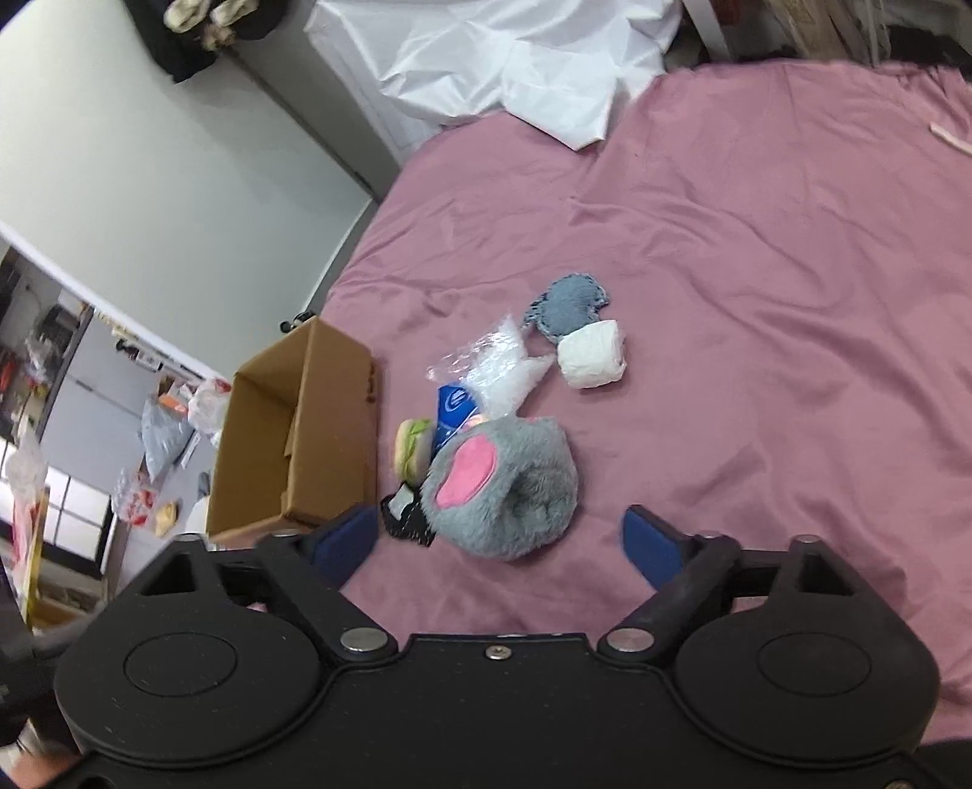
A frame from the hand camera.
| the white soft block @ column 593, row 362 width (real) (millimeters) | 46 |
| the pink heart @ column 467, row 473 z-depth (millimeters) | 259 |
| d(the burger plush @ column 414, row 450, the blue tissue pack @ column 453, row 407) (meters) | 0.048 |
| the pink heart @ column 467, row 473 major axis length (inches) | 1.8 |
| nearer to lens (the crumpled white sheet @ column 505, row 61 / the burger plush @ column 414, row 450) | burger plush |
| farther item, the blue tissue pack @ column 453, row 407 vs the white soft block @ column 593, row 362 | blue tissue pack |
